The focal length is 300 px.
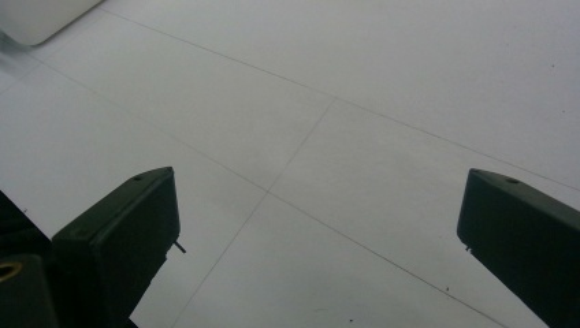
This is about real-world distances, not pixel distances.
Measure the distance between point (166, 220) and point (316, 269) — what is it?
112 millimetres

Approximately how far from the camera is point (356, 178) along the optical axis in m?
0.20

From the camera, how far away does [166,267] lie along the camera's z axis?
0.612 feet

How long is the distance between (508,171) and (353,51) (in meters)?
0.15

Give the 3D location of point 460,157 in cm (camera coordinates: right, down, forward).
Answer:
(11.1, -0.4, 19.1)

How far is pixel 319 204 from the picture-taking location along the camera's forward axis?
19.1 centimetres

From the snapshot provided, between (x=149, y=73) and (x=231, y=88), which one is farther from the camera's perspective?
(x=149, y=73)

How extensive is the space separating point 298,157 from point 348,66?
0.09m

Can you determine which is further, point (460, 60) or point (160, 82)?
point (160, 82)

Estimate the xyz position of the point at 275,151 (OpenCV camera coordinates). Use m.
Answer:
(-0.009, -0.010, 0.216)

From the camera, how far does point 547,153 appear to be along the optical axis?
0.601 ft

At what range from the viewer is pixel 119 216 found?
6.4 centimetres

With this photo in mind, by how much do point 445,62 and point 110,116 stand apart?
11.22 inches

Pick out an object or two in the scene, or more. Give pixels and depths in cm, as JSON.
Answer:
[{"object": "bin", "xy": [41, 17], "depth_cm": 31.5}]

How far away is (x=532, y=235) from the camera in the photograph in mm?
71

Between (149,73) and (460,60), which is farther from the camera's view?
(149,73)

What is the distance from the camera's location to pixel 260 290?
17.2 centimetres

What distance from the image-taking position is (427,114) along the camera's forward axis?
0.692 ft
